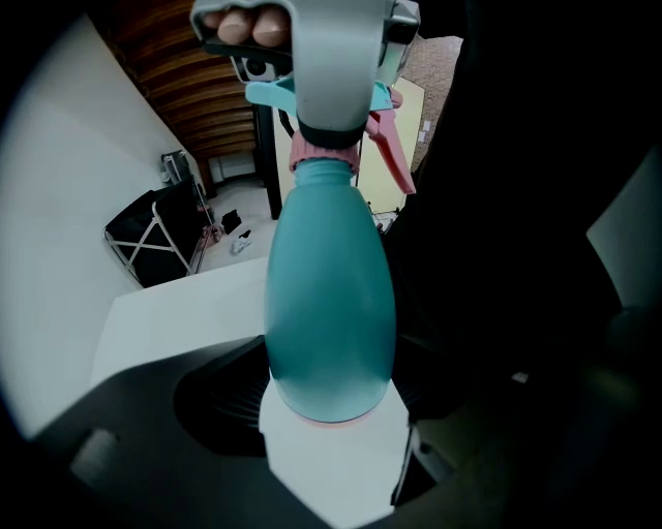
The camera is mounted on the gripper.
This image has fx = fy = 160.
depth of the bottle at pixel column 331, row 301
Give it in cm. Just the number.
5.2
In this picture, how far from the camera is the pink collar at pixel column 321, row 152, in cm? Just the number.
6.1
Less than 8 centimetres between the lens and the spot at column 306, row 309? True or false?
true
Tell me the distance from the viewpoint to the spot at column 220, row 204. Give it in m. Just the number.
2.368
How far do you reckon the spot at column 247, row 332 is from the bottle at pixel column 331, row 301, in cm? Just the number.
22.9
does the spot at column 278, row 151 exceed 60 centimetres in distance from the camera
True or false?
true
